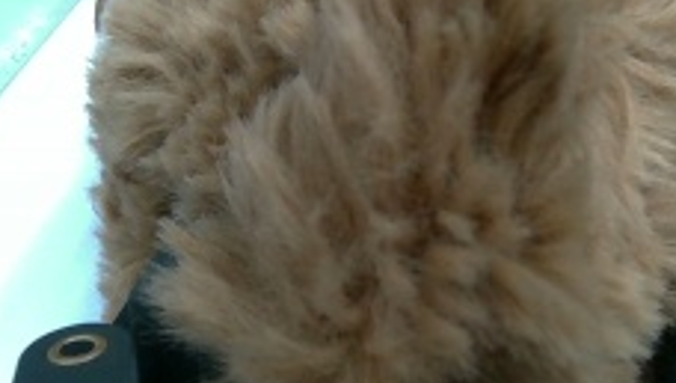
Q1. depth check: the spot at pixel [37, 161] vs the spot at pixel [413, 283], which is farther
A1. The spot at pixel [37, 161] is the farther one.

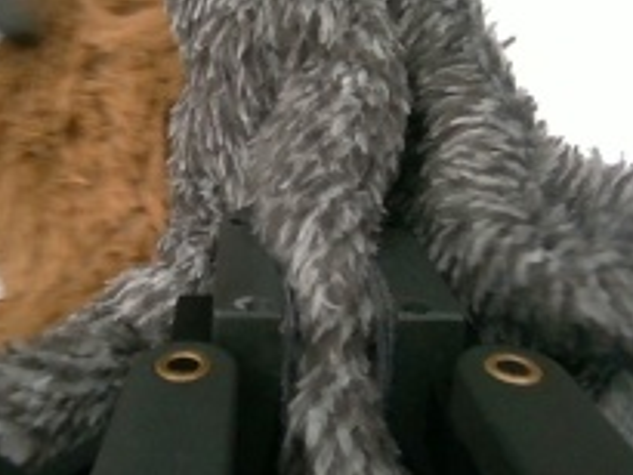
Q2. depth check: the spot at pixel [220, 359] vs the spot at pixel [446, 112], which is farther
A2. The spot at pixel [446, 112] is the farther one.

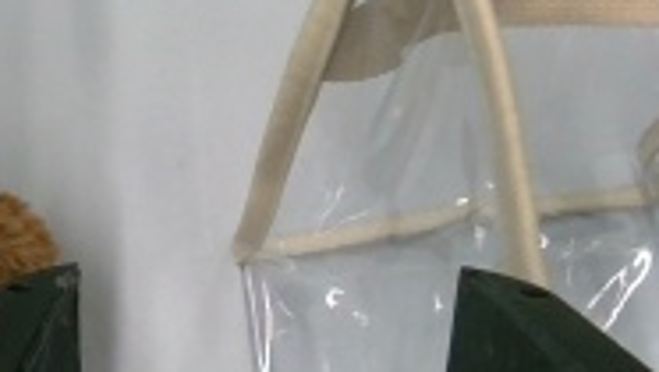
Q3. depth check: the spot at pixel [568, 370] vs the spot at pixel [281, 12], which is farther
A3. The spot at pixel [281, 12] is the farther one.

